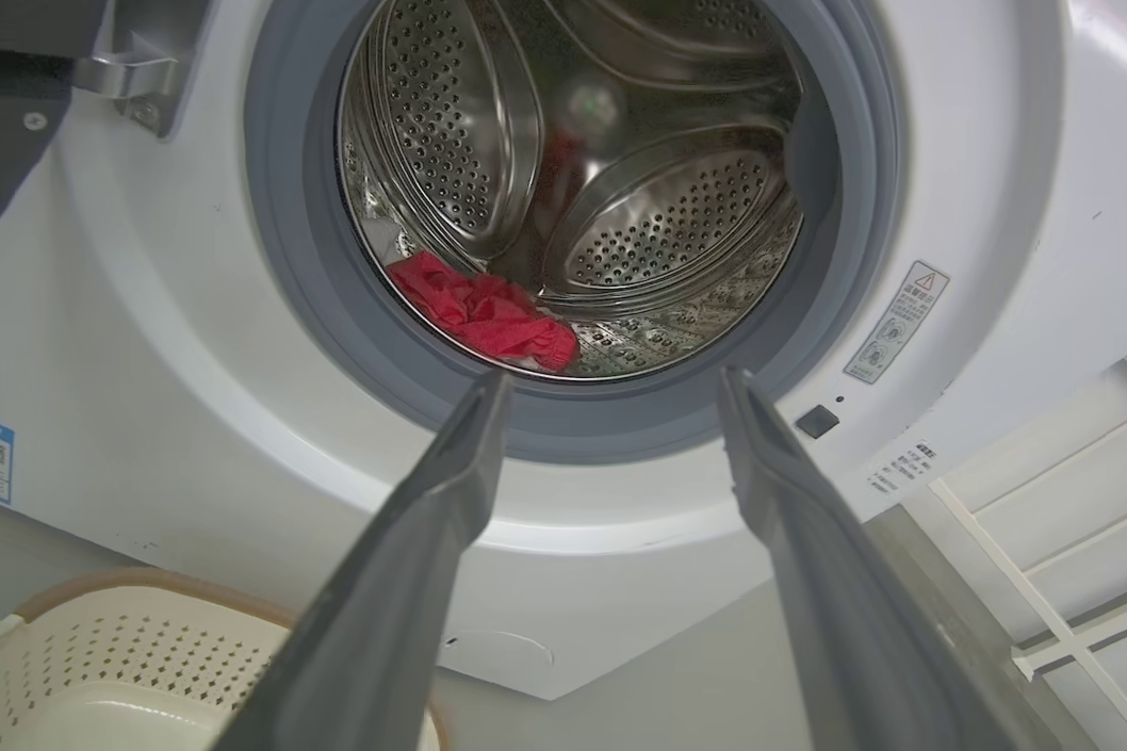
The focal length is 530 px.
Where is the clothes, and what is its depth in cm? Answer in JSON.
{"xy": [478, 313], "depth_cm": 46.8}
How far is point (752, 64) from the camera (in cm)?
57.1
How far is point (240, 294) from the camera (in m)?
0.306
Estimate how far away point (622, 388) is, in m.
0.417
